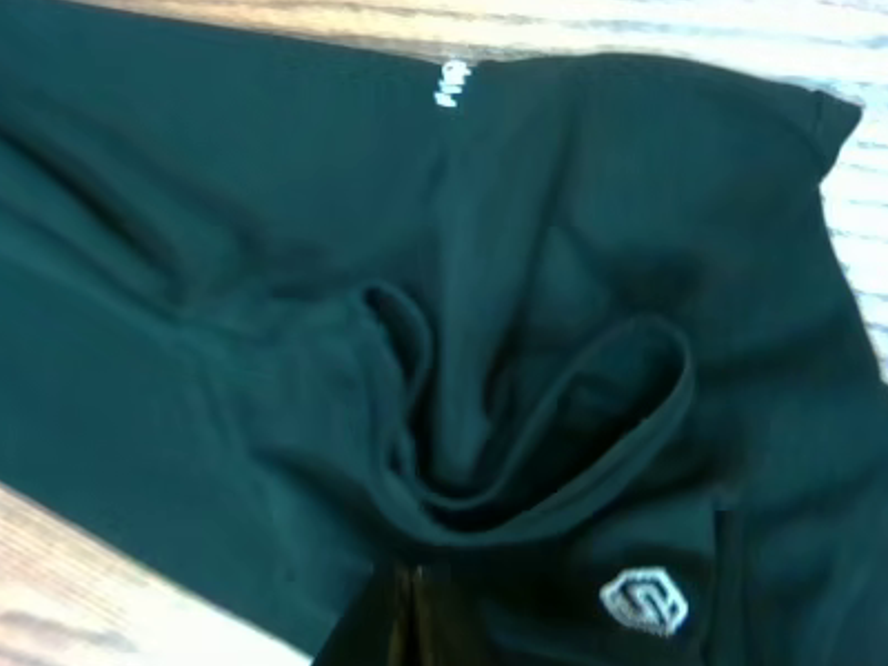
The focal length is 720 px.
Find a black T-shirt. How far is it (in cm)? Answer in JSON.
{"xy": [342, 309], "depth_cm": 24.1}
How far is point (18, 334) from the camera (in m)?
0.288
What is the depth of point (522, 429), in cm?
22.5
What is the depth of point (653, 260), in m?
0.216
